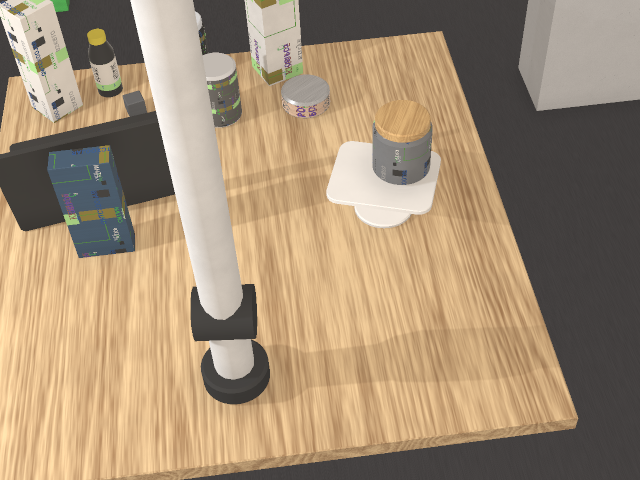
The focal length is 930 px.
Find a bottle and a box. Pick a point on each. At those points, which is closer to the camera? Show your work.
Bottle: pixel (103, 64), depth ≈ 163.1 cm
Box: pixel (92, 200), depth ≈ 134.3 cm
Comparison: 134.3 < 163.1
Closer to the camera: box
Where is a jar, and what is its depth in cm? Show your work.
Pixel: (401, 142)
Edge pixels: (402, 100), (402, 184)
Size in the image = 184 - 100 = 84 px
True size ≈ 12.4 cm
Depth = focal length * true size / size in the image = 930 * 12.4 / 84 = 137.3 cm
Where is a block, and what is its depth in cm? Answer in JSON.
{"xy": [134, 103], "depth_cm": 162.4}
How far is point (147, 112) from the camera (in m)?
1.65
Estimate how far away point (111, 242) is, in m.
1.41
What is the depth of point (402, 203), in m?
1.38
